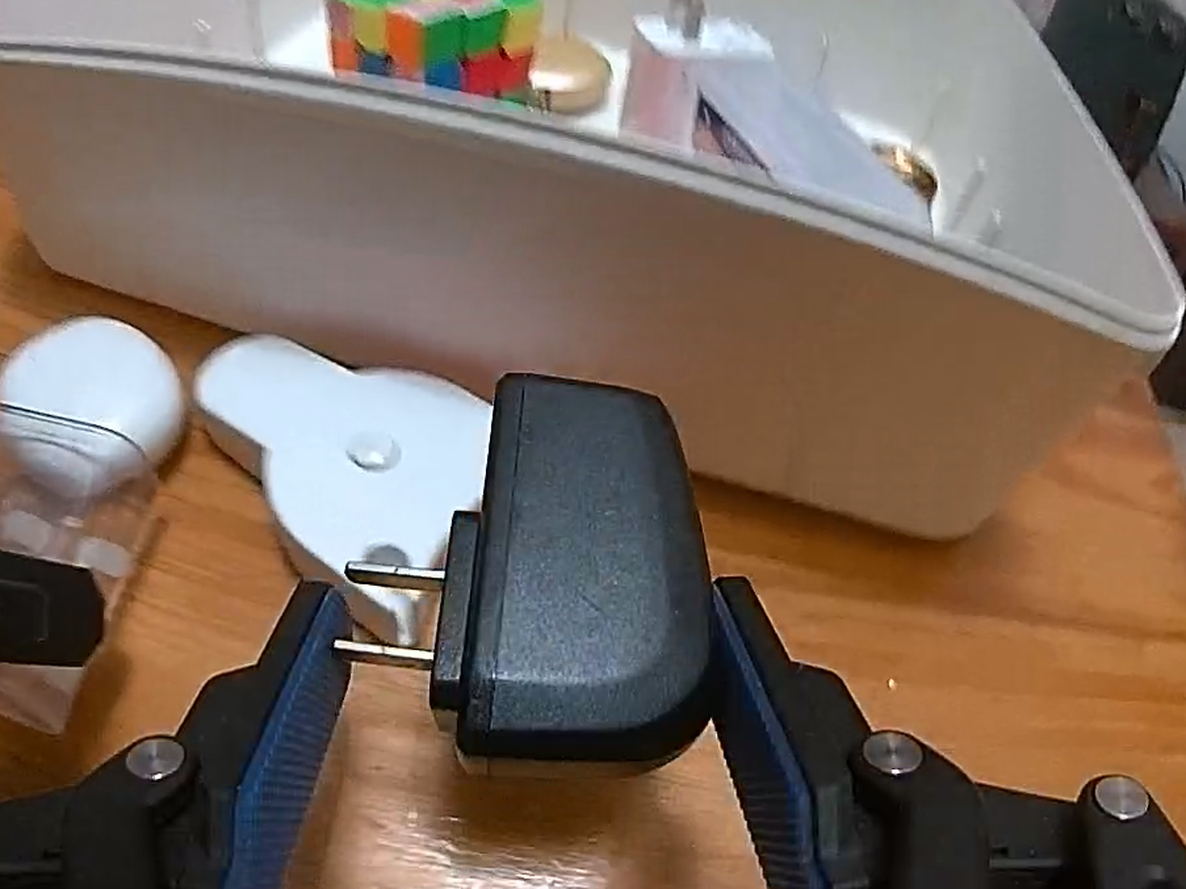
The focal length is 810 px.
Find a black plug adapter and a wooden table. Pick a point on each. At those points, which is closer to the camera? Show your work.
Black plug adapter: at (587, 578), depth ~ 11.0 cm
Wooden table: at (646, 880), depth ~ 13.1 cm
Depths: 11.0 < 13.1
Closer to the camera: black plug adapter
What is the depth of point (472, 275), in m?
0.165
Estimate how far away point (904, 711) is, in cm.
15.8
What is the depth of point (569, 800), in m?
0.141
